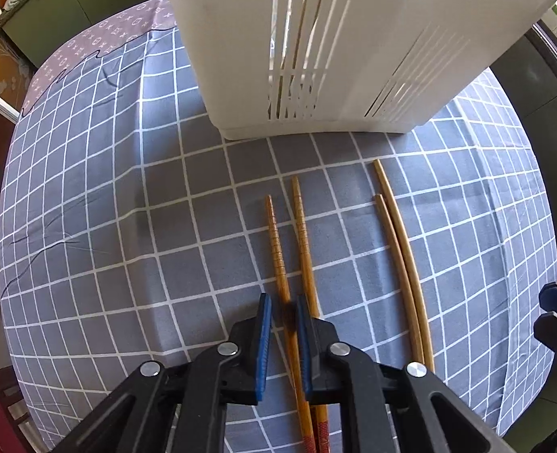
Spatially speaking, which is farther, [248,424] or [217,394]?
[248,424]

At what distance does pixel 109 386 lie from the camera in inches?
4.37

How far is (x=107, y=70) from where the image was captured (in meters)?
0.151

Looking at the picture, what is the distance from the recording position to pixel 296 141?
0.144 meters

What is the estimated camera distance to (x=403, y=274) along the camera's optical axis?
131mm

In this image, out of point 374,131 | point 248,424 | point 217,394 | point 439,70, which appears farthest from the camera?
point 374,131

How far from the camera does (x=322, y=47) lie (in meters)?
0.072

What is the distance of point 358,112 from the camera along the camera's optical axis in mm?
120

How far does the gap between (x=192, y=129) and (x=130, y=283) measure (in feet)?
0.333

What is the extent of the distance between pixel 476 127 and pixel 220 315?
258 millimetres

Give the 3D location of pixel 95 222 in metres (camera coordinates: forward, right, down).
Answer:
(0.129, -0.119, -0.004)

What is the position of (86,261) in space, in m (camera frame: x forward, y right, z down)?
(0.125, -0.125, 0.021)

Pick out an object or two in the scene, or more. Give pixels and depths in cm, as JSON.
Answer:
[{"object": "grey checked tablecloth", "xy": [81, 178], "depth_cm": 13.4}, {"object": "bench", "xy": [101, 226], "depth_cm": 12.9}, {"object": "white utensil holder", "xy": [344, 56], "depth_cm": 7.6}]

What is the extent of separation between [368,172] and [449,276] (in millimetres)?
89

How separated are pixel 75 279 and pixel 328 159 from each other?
183 millimetres

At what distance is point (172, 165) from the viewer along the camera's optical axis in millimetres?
138

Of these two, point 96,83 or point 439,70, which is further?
point 96,83

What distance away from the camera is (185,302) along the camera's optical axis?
0.125 m
